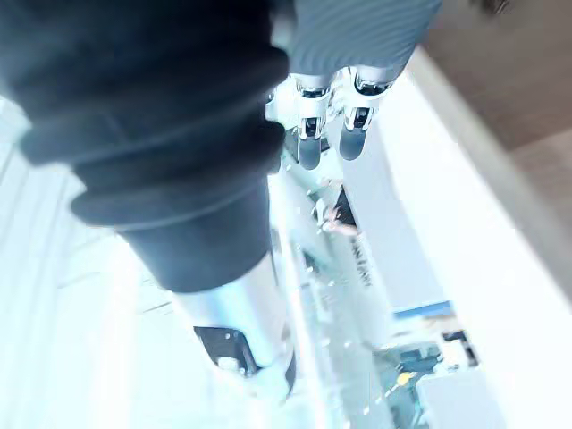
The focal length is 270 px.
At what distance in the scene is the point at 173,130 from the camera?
6.5cm

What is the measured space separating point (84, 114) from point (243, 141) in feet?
0.122

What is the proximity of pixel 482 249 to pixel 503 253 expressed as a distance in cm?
4.8

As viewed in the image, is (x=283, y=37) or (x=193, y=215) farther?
(x=283, y=37)

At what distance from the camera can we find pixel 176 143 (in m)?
0.068

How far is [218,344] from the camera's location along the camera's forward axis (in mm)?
178

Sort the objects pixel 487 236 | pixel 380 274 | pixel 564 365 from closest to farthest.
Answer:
pixel 564 365, pixel 487 236, pixel 380 274

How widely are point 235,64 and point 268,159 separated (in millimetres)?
27

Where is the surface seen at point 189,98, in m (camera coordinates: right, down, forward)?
(-0.020, -0.029, 0.062)

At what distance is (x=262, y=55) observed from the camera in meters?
0.066

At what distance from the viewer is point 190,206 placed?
7.5 cm

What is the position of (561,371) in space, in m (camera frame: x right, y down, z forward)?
(0.221, 0.114, 0.204)

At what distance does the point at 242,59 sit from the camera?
2.48 inches

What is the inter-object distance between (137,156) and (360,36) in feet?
0.374

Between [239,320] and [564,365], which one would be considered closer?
[239,320]

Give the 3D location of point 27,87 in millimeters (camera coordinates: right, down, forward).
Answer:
(-55, -30, 59)

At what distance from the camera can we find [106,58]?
5.1 cm

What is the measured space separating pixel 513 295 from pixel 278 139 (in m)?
0.283

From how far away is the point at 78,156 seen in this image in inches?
2.72

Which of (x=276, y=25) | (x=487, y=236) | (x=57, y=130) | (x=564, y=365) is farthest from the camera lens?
(x=487, y=236)

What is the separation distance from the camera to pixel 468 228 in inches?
11.58

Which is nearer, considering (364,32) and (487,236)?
(364,32)
